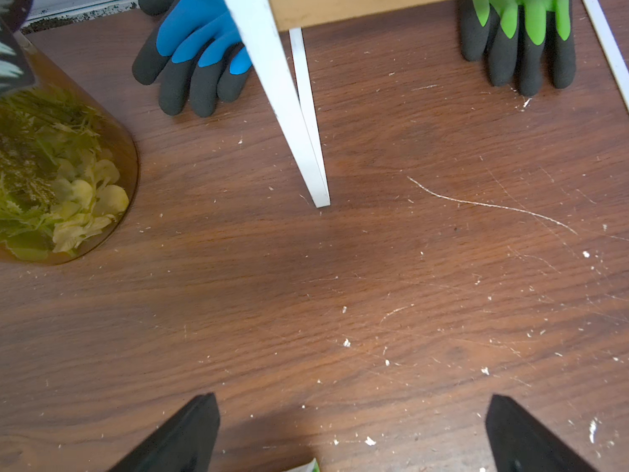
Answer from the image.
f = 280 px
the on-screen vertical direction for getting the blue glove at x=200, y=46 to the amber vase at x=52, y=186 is down
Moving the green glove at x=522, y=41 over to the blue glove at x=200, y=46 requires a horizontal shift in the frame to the left.
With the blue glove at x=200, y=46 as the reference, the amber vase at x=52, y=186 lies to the left in the picture.
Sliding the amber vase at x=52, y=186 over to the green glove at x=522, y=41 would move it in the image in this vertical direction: up.
